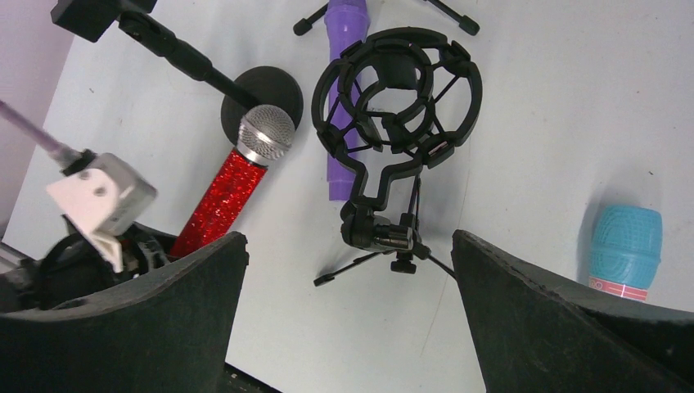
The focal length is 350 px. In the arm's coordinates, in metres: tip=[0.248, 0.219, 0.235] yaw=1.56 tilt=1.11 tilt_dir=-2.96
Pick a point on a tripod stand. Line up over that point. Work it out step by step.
Tripod stand: at (403, 266)
Going straight down, the gripper lands at: (366, 242)
Gap right in the picture: about -0.012 m, after correcting for the viewing angle (in raw pixels, the point is right of the landing spot)
Gap up in the picture: about -0.011 m
Picture right, in the arm's axes = (cos(yaw), sin(yaw)) = (cos(1.56), sin(1.56)) = (0.011, 1.000)
Picture up, in the arm's axes = (-sin(yaw), cos(yaw)) = (-1.000, 0.011)
Move = gap right * picture right + gap up * picture up = -0.012 * (0.011, 1.000) + (-0.011) * (-1.000, 0.011) = (0.011, -0.012) m
Target = tip + move = (0.248, 0.219) + (0.011, -0.012) = (0.259, 0.207) m
Length of the move = sqrt(0.011^2 + (-0.012)^2) = 0.016 m
Already lined up (within 0.02 m)? 0.016 < 0.02, so yes
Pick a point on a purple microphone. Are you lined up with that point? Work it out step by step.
Purple microphone: at (348, 22)
Going straight down, the gripper lands at: (366, 242)
Gap right in the picture: about -0.065 m
Gap up in the picture: about 0.242 m
Picture right, in the arm's axes = (cos(yaw), sin(yaw)) = (cos(1.56), sin(1.56)) = (0.011, 1.000)
Picture up, in the arm's axes = (-sin(yaw), cos(yaw)) = (-1.000, 0.011)
Move = gap right * picture right + gap up * picture up = -0.065 * (0.011, 1.000) + 0.242 * (-1.000, 0.011) = (-0.243, -0.062) m
Target = tip + move = (0.248, 0.219) + (-0.243, -0.062) = (0.005, 0.157) m
Length of the move = sqrt((-0.243)^2 + (-0.062)^2) = 0.251 m
Lined up (within 0.02 m)? 0.251 >= 0.02, so no
